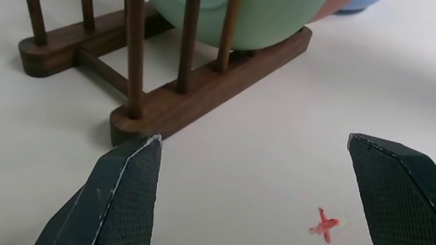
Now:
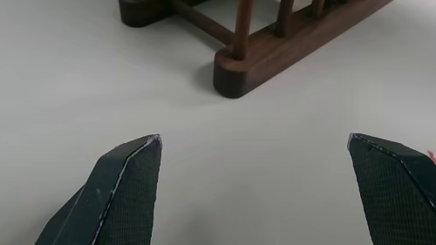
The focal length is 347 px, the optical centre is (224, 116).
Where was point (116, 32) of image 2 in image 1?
[16, 83]
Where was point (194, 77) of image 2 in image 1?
[92, 134]
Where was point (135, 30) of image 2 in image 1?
[37, 81]
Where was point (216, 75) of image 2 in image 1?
[113, 133]
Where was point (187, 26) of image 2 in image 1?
[95, 77]
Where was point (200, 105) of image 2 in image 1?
hidden
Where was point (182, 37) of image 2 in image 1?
[87, 88]
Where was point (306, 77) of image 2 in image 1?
[209, 132]
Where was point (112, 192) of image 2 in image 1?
on the gripper
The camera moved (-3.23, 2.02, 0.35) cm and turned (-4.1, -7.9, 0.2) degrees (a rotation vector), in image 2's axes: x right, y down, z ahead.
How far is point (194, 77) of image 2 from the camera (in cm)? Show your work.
Same point in image 1: (92, 134)
Lens distortion: small
With the camera's turn undone = (92, 134) rotated by (4.1, 7.9, -0.2) degrees = (145, 109)
Disparity in x = 145 - 194 = -49 px
Pixels from centre = 145 - 224 = -79 px
Depth = (focal length * move right - pixels from centre * move ahead) / disparity = (347 * (-3.23) - (-79) * 0.35) / (-49) = (-1120.81 - (-27.65)) / (-49) = -1093.16 / (-49) = 22.3 cm
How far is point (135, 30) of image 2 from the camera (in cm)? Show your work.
Same point in image 1: (37, 81)
Lens distortion: small
With the camera's turn undone = (37, 81) rotated by (4.1, 7.9, -0.2) degrees = (93, 59)
Disparity in x = 93 - 135 = -42 px
Pixels from centre = 93 - 224 = -131 px
Depth = (focal length * move right - pixels from centre * move ahead) / disparity = (347 * (-3.23) - (-131) * 0.35) / (-42) = (-1120.81 - (-45.85)) / (-42) = -1074.96 / (-42) = 25.6 cm
